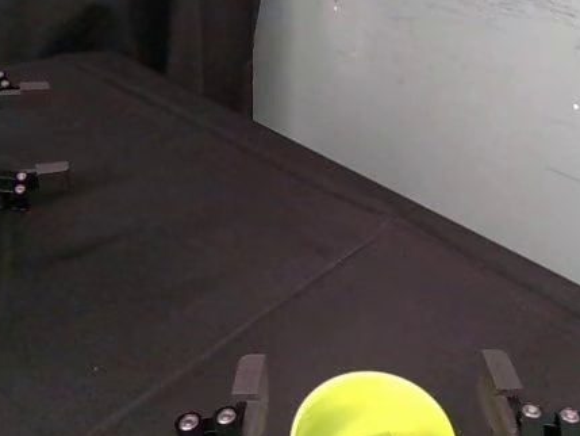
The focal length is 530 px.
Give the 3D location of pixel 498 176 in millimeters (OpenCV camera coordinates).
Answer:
(286, -57, 707)

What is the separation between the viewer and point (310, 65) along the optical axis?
0.906 meters

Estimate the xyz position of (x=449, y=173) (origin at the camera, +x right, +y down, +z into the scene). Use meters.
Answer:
(0.236, -0.065, 0.769)

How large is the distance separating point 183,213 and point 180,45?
463 mm

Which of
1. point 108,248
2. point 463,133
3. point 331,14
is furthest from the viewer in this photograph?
point 331,14

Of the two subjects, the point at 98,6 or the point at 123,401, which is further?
the point at 98,6

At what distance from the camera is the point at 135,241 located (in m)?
0.449

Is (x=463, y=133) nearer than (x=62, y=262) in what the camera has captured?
No

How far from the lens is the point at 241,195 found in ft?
1.659

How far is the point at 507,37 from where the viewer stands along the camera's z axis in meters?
0.622

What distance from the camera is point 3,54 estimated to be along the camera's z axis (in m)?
0.768

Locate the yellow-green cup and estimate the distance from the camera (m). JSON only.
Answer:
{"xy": [371, 431], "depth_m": 0.251}

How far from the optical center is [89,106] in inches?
25.94

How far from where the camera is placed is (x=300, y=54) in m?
0.913

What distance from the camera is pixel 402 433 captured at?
0.243 m

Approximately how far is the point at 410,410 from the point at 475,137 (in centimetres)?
54.9

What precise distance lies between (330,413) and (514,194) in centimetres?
54.8

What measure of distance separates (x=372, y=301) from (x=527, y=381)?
118mm
